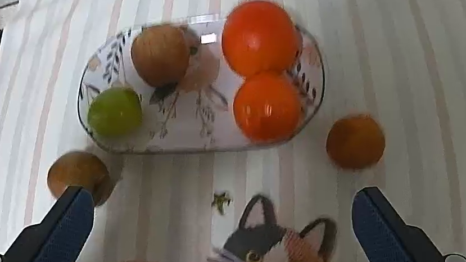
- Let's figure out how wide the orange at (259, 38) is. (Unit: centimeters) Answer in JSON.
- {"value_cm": 7.2}
